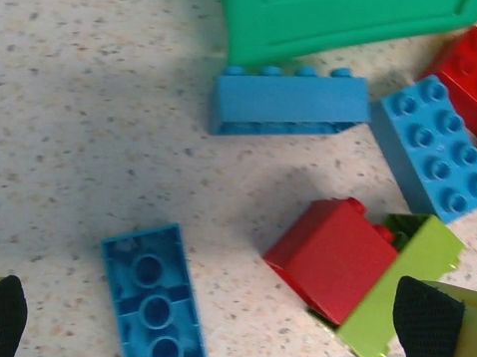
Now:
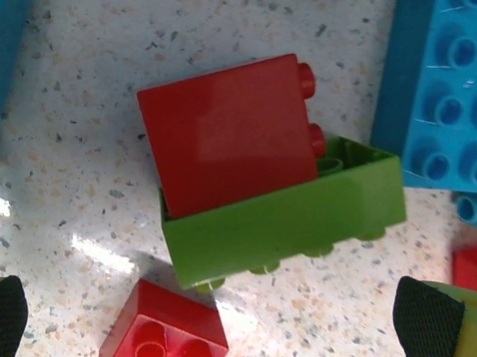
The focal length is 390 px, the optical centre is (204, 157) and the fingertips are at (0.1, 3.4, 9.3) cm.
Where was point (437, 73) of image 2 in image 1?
[419, 153]
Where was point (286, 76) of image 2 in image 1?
[348, 212]
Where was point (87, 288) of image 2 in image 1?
out of view
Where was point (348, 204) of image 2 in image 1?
[426, 257]
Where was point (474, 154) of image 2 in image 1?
[473, 180]
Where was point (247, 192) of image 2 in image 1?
[369, 284]
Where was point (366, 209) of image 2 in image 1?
[438, 253]
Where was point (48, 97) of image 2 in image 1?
[214, 295]
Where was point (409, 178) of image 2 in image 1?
[447, 217]
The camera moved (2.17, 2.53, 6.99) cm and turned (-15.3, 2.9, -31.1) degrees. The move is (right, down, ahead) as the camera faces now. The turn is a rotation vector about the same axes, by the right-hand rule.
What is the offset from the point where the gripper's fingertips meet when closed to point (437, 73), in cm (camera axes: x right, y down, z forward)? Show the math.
In image 1: (419, 153)
Lens distortion: small
Corrected for the turn = (419, 153) rotated by (15.3, -2.9, 31.1) degrees = (394, 159)
Shift in y = 159 - 73 = 86 px
Pixels from centre = 159 - 157 = 2 px
Depth = (focal length * move down - pixels from centre * move ahead) / shift = (390 * 2.53 - 2 * 6.99) / 86 = (986.7 - 13.98) / 86 = 972.72 / 86 = 11.3 cm
Right of the camera = (x - centre x) * depth / focal length = (437 - 204) * 11.3 / 390 = 6.8 cm
Down from the camera = (y - centre y) * depth / focal length = (73 - 157) * 11.3 / 390 = -2.4 cm
Offset = (right, down, depth) - fingertips = (6.8, -2.4, 11.3) - (0.1, 3.4, 9.3) = (6.7, -5.8, 2.0) cm
Between the fingers? no
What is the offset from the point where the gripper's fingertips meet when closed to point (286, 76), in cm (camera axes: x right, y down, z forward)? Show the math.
In image 1: (348, 212)
Lens distortion: small
Corrected for the turn = (348, 212) rotated by (15.3, -2.9, 31.1) degrees = (304, 171)
Shift in y = 171 - 76 = 95 px
Pixels from centre = 171 - 157 = 14 px
Depth = (focal length * move down - pixels from centre * move ahead) / shift = (390 * 2.53 - 14 * 6.99) / 95 = (986.7 - 97.86) / 95 = 888.84 / 95 = 9.4 cm
Right of the camera = (x - centre x) * depth / focal length = (286 - 204) * 9.4 / 390 = 2.0 cm
Down from the camera = (y - centre y) * depth / focal length = (76 - 157) * 9.4 / 390 = -2.0 cm
Offset = (right, down, depth) - fingertips = (2.0, -2.0, 9.4) - (0.1, 3.4, 9.3) = (1.9, -5.4, 0.1) cm
Between the fingers? no
